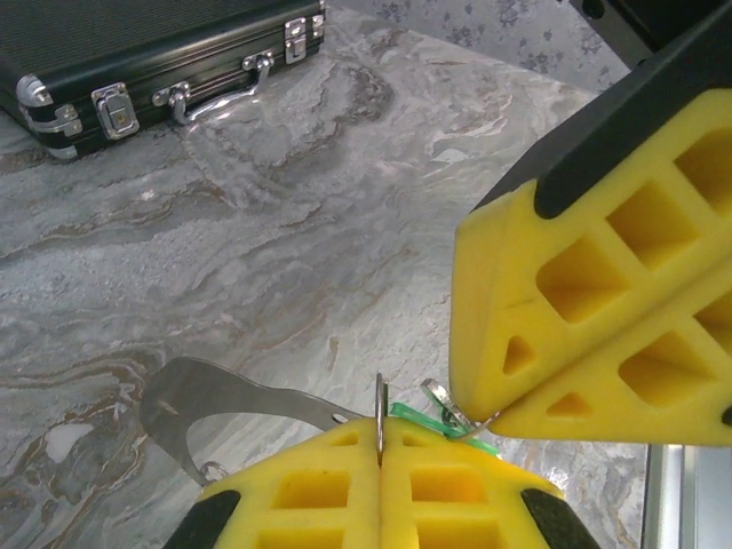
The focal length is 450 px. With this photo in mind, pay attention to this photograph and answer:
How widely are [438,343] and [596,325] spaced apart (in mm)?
234

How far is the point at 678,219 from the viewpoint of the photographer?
60mm

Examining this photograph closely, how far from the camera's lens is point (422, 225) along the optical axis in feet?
1.185

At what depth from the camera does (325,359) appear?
0.912 ft

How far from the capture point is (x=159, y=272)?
301mm

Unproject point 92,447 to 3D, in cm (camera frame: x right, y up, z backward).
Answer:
(-14.5, -8.9, -22.9)

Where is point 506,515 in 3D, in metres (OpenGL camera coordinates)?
(0.017, -0.031, -0.058)

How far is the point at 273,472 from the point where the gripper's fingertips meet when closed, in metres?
0.029

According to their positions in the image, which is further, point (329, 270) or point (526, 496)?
point (329, 270)

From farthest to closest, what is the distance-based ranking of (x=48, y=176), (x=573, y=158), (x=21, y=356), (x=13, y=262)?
(x=48, y=176) → (x=13, y=262) → (x=21, y=356) → (x=573, y=158)

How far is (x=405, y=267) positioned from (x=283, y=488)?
0.888 feet

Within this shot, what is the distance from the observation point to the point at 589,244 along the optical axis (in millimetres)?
63

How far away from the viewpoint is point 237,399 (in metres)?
0.255

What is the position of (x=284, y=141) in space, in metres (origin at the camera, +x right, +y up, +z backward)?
(-0.079, 0.122, -0.407)

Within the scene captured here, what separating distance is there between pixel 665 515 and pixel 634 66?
0.251 metres

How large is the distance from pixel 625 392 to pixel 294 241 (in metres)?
0.286

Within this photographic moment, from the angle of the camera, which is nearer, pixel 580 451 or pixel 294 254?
pixel 580 451

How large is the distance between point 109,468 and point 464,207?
306 millimetres

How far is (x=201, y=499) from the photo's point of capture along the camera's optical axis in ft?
0.207

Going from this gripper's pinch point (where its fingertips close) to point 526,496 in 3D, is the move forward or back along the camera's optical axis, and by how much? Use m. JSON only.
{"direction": "back", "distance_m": 0.032}

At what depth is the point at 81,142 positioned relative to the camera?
0.343 metres

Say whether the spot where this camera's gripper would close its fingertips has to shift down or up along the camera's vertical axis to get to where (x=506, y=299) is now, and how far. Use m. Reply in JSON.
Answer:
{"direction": "up", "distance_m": 0.032}

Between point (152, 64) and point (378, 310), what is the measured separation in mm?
264

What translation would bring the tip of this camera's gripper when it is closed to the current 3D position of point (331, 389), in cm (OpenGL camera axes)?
(-2.5, -3.3, -17.3)

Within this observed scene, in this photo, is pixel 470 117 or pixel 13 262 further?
pixel 470 117

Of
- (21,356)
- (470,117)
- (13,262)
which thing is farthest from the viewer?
(470,117)

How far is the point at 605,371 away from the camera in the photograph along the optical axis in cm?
6.7
